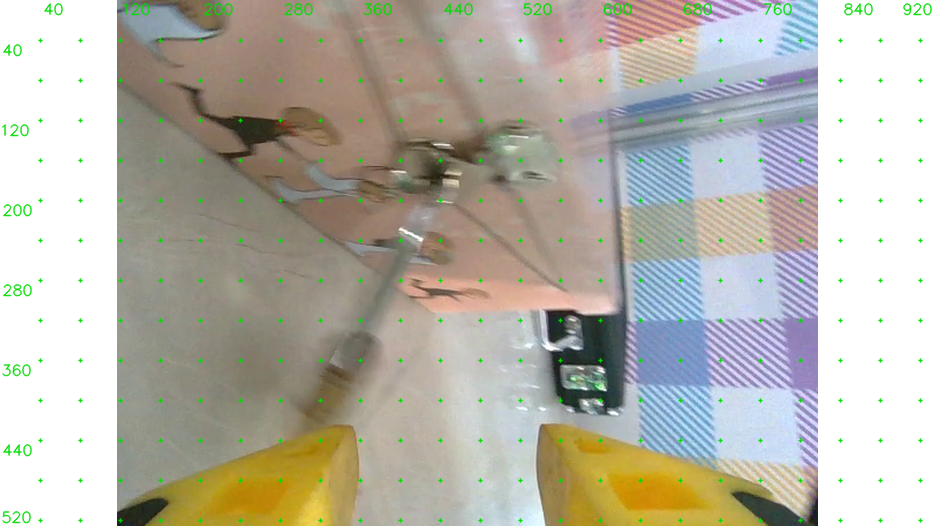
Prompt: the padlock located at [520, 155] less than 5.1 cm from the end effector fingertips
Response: No.

